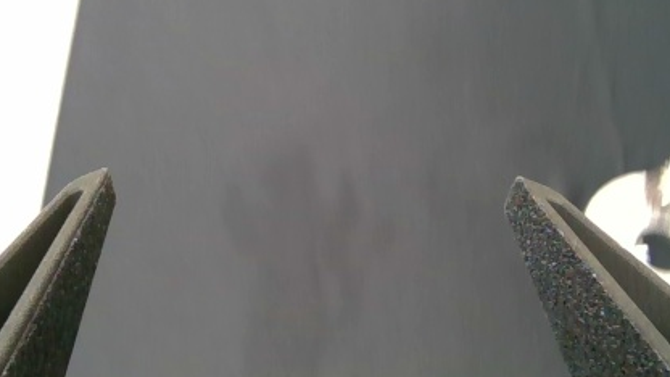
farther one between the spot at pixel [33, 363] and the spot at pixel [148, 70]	the spot at pixel [148, 70]
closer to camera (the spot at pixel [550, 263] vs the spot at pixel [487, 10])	the spot at pixel [550, 263]
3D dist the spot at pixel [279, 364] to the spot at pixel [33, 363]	41.7 cm
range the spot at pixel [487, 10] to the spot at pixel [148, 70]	40.1 cm
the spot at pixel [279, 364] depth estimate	46.8 cm
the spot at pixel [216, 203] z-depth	52.3 cm
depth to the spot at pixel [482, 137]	57.6 cm
